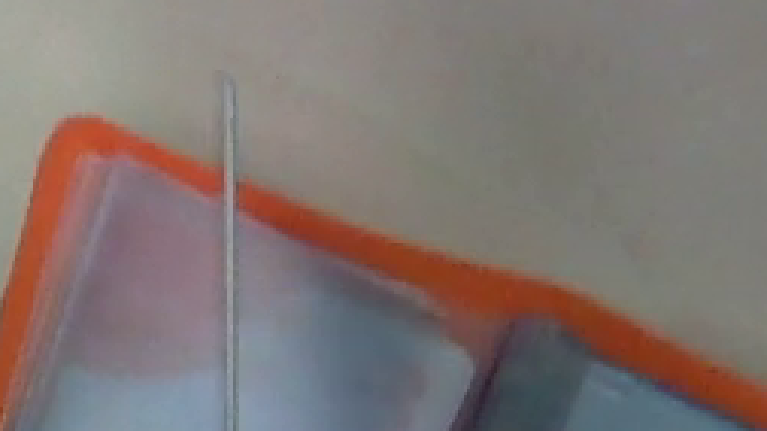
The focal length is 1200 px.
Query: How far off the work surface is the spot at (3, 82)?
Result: 0.0 centimeters
